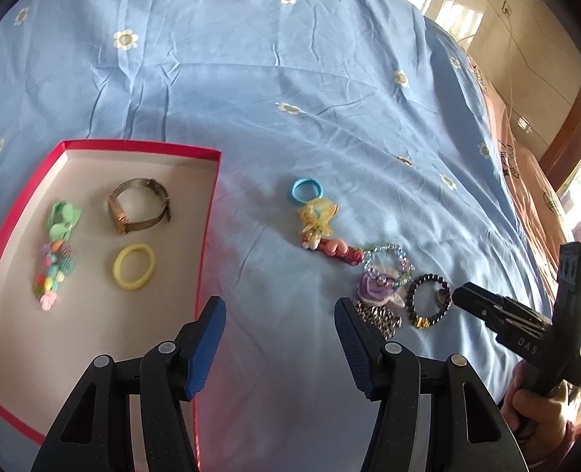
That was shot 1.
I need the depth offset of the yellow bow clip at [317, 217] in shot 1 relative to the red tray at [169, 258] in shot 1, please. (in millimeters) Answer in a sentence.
Behind the red tray at [169, 258] in shot 1, at a greater camera distance, sits the yellow bow clip at [317, 217] in shot 1, by 40 millimetres.

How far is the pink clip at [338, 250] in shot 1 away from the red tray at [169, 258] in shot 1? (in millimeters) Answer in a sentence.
The pink clip at [338, 250] in shot 1 and the red tray at [169, 258] in shot 1 are 146 millimetres apart.

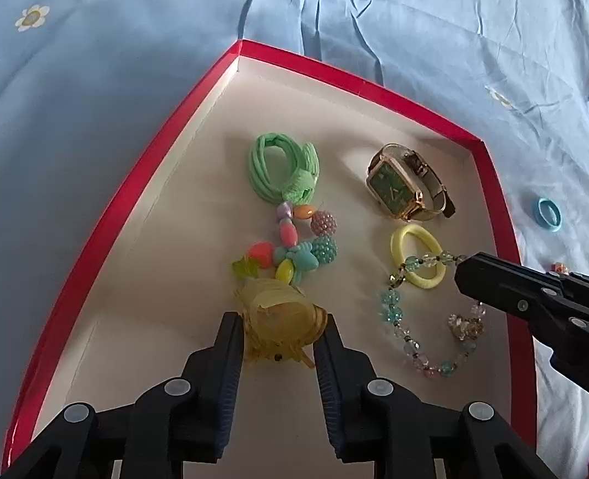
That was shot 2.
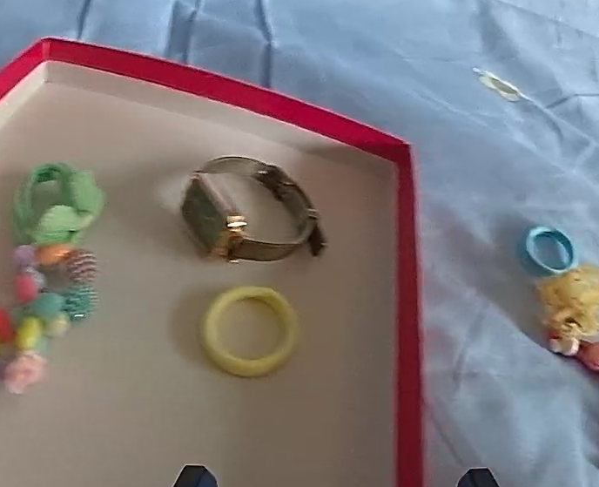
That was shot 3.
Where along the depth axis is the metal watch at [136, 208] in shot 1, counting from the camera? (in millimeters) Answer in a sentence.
The metal watch at [136, 208] in shot 1 appears at a camera distance of 184 millimetres.

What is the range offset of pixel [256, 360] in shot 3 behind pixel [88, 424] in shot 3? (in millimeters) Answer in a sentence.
Pixel [256, 360] in shot 3 is farther from the camera than pixel [88, 424] in shot 3 by 30 millimetres.

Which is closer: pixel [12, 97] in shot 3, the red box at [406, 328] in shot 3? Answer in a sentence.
Between pixel [12, 97] in shot 3 and the red box at [406, 328] in shot 3, the one closer to the camera is the red box at [406, 328] in shot 3.

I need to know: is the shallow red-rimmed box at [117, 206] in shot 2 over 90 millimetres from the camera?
Yes

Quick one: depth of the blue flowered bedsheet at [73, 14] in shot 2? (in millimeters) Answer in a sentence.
The range from the camera to the blue flowered bedsheet at [73, 14] in shot 2 is 251 millimetres.

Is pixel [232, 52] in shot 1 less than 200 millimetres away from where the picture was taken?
No

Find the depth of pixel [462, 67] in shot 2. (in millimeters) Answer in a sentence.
Along the camera's viewing axis, pixel [462, 67] in shot 2 is 363 millimetres out.

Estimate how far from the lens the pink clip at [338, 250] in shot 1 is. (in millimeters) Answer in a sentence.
The pink clip at [338, 250] in shot 1 has a depth from the camera of 212 millimetres.

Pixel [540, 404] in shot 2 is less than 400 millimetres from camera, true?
Yes

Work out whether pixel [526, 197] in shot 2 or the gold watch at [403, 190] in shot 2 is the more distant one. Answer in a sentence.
Between pixel [526, 197] in shot 2 and the gold watch at [403, 190] in shot 2, the one lying at greater depth is pixel [526, 197] in shot 2.

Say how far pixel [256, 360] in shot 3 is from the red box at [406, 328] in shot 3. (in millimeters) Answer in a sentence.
The direct distance between pixel [256, 360] in shot 3 and the red box at [406, 328] in shot 3 works out to 58 millimetres.

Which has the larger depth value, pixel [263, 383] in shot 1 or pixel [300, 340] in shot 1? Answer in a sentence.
For pixel [263, 383] in shot 1 versus pixel [300, 340] in shot 1, the deeper object is pixel [300, 340] in shot 1.

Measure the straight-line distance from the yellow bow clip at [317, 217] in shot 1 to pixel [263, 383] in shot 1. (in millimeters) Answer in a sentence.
The yellow bow clip at [317, 217] in shot 1 and pixel [263, 383] in shot 1 sit about 142 millimetres from each other.

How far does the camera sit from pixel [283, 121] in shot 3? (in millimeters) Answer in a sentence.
The z-distance from the camera to pixel [283, 121] in shot 3 is 282 millimetres.

